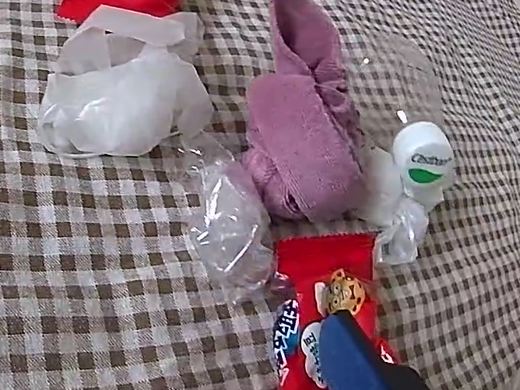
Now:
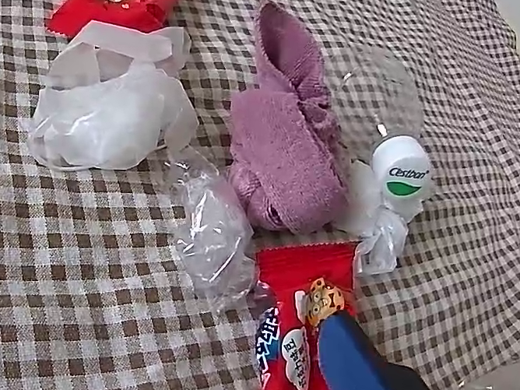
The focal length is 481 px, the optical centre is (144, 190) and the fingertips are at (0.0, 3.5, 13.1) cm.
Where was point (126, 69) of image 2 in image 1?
[137, 54]
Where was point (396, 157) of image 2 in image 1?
[418, 144]
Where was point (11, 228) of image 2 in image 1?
[18, 217]
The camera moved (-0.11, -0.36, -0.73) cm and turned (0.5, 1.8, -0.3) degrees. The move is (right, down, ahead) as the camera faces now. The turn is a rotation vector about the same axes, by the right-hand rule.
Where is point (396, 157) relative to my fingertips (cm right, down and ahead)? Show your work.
Same point in image 1: (418, 144)
Lens distortion: too large to triangulate
Depth ~ 21.5 cm
Right of the camera ~ 12.5 cm
Down from the camera ~ -1.6 cm
Offset = (right, down, depth) - fingertips = (12.5, -1.6, 21.5) - (0.0, 3.5, 13.1) = (12.5, -5.1, 8.4) cm
Between the fingers? no
